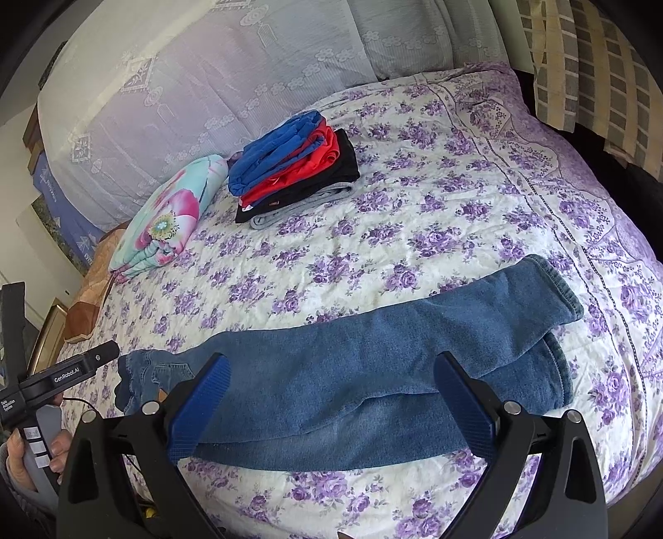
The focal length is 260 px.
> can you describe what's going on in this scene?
a gripper is positioned over a bed covered with a floral sheet, with a pair of blue jeans laid out in front of it. a small stack of folded clothes sits further back, next to a pillow with a pink flower on it. a hand is holding a gray device at the left edge, and there's a checkered curtain in the top right.
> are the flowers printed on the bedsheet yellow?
no, they're purple
> Relative to the camera, is point (239, 235) nearer than the point @ (373, 373)?
No.
